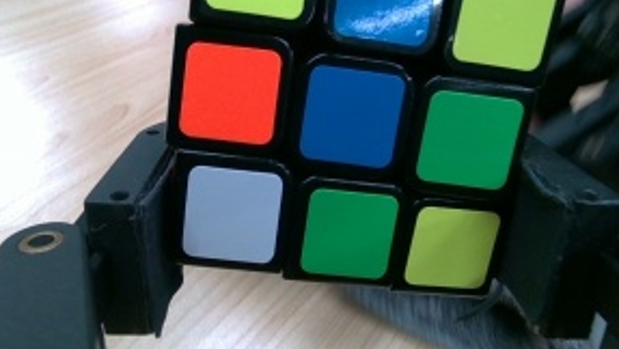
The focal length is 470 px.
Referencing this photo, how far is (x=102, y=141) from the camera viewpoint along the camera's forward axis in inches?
10.11

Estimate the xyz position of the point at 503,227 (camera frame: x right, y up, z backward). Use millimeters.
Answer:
(36, -10, -89)

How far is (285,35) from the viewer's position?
0.078 meters

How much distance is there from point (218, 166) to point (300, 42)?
0.026 m

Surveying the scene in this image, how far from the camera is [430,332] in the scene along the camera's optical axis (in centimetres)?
19.6

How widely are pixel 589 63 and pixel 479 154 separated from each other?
0.144 meters

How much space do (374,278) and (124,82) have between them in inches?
10.34

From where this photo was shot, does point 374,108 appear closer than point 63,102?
Yes

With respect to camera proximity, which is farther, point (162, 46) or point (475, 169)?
point (162, 46)

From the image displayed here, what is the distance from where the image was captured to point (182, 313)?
18.9cm

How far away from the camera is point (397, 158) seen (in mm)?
84

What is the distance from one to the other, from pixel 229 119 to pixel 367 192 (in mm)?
28

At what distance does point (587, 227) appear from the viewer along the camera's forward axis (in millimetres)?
73

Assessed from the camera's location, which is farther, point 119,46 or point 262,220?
point 119,46

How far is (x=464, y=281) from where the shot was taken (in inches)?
3.62

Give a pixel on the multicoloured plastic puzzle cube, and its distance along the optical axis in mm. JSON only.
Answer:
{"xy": [363, 95], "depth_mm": 80}

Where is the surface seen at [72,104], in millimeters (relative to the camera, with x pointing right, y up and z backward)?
(-147, 43, -277)

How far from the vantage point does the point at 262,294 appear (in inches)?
7.89
